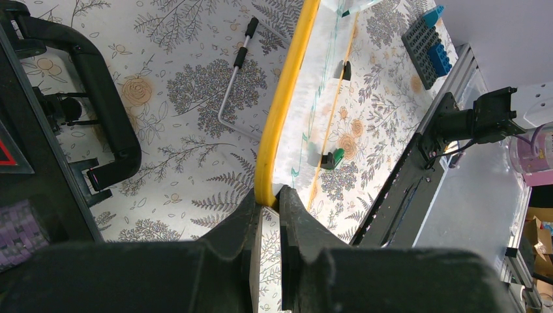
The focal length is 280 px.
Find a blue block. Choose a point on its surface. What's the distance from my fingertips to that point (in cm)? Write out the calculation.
Where the fingertips would meet: pixel (273, 194), depth ~ 14.9 cm
Blue block: pixel (436, 51), depth ~ 59.8 cm
Forward = object depth - fingertip depth = 59.8 - 14.9 = 44.9 cm
Right of the fingertips ~ 34.4 cm
Down from the fingertips ~ -25.1 cm
Total distance = sqrt(forward**2 + right**2 + down**2) = sqrt(44.9**2 + 34.4**2 + (-25.1)**2) = 61.9 cm
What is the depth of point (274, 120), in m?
0.11
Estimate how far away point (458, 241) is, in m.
0.64
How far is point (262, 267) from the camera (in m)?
0.35
